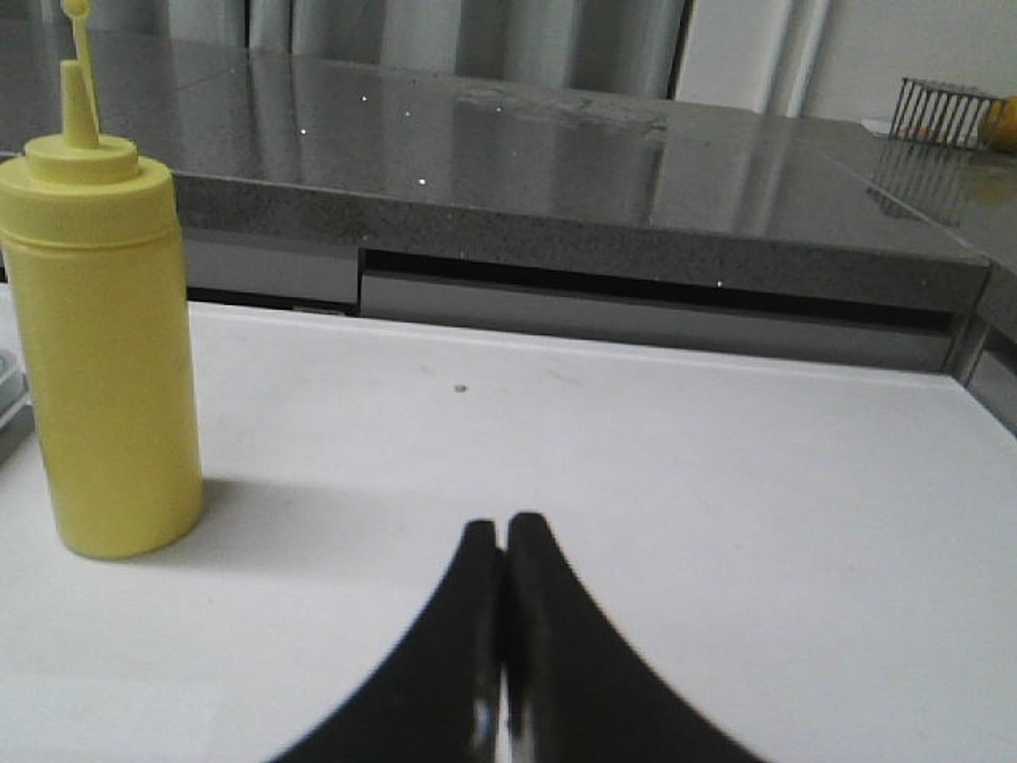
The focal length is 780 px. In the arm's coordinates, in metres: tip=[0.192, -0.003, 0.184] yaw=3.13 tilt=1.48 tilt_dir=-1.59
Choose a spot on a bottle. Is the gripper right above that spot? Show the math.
Bottle: at (89, 229)
Going straight down, the gripper lands: below the picture
Offset right in the picture ≈ -0.149 m
Offset up in the picture ≈ 0.178 m
Picture right, in the arm's axes = (cos(yaw), sin(yaw)) = (cos(3.13), sin(3.13)) = (-1.000, 0.012)
Picture up, in the arm's axes = (-sin(yaw), cos(yaw)) = (-0.012, -1.000)
Move = offset right × picture right + offset up × picture up = -0.149 × (-1.000, 0.012) + 0.178 × (-0.012, -1.000) = (0.147, -0.180) m
New position = tip + move = (0.192, -0.003) + (0.147, -0.180) = (0.339, -0.183) m
Length of the move = √(0.147² + (-0.180)²) = 0.232 m
Lined up (within 0.02 m)? 0.232 ≥ 0.02, so no
